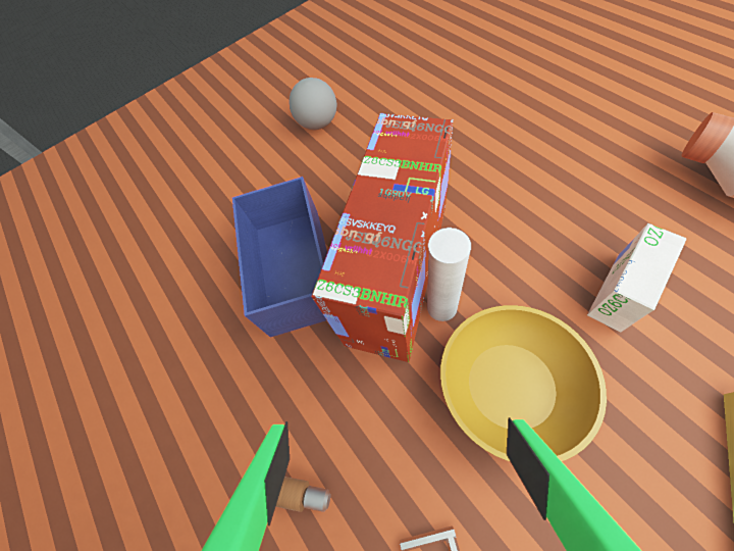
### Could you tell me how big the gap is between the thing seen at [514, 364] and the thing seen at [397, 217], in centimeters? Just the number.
2.0

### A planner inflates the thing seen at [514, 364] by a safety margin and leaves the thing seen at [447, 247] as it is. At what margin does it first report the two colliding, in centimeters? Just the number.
1.3

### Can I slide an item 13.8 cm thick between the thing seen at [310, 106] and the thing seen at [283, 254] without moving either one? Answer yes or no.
no

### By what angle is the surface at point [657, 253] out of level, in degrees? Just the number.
0

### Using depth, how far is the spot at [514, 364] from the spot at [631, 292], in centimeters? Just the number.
7.4

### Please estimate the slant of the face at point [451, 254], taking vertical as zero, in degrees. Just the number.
90

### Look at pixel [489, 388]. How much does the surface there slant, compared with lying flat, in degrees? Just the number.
0

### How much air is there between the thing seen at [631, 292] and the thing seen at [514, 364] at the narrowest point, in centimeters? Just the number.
2.9

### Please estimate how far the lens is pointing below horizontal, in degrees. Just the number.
62

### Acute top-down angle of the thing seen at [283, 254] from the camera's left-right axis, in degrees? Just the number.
75

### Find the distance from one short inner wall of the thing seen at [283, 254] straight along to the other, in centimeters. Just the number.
9.2

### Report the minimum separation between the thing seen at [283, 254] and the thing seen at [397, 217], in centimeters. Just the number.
0.8

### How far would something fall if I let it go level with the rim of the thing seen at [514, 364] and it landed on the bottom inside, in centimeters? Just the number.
2.2

